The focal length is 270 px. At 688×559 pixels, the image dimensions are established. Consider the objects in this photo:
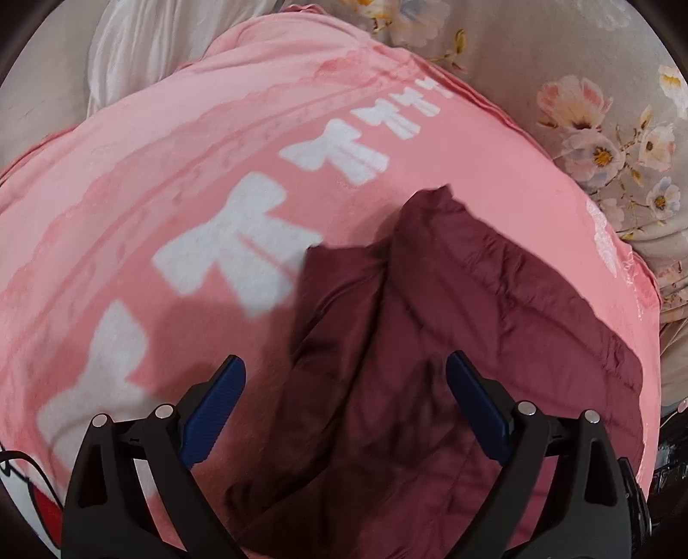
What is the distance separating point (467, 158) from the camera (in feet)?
1.144

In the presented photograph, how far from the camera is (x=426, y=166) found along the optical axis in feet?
0.965

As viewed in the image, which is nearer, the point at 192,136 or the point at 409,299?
the point at 409,299

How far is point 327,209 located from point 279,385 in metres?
0.137

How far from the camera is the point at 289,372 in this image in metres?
0.140

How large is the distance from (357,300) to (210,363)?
0.292 feet

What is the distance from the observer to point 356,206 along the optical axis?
8.59 inches

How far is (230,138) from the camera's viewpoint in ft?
0.736

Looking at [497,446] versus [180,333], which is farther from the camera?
[180,333]

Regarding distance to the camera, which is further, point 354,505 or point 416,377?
point 416,377

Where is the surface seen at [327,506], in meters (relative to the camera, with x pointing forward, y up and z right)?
(0.079, -0.094, -0.007)

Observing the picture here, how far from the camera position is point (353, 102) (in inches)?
13.08

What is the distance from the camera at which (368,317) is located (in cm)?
12.9

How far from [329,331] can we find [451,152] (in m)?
0.349

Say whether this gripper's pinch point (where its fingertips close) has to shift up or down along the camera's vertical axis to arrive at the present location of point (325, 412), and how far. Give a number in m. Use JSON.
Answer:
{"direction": "down", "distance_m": 0.022}

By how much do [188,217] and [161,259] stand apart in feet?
0.130

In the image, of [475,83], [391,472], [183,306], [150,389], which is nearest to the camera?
[391,472]

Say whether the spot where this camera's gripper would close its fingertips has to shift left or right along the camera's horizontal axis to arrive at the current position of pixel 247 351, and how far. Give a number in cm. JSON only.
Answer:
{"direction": "left", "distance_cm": 5.4}

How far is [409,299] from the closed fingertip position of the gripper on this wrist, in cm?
4.1

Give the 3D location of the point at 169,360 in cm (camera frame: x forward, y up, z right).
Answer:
(12.1, -4.6, -9.8)

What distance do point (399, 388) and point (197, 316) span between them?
0.118 meters

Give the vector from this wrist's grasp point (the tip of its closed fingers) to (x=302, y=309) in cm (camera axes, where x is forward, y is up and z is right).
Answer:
(2.0, 1.7, -2.4)

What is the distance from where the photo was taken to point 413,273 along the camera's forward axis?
0.140 meters

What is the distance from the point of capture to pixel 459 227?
0.533ft

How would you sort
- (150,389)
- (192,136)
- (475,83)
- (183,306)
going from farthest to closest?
1. (475,83)
2. (192,136)
3. (183,306)
4. (150,389)

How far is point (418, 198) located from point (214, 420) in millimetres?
176

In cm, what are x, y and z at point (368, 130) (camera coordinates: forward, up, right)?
(29.7, 18.9, 3.1)
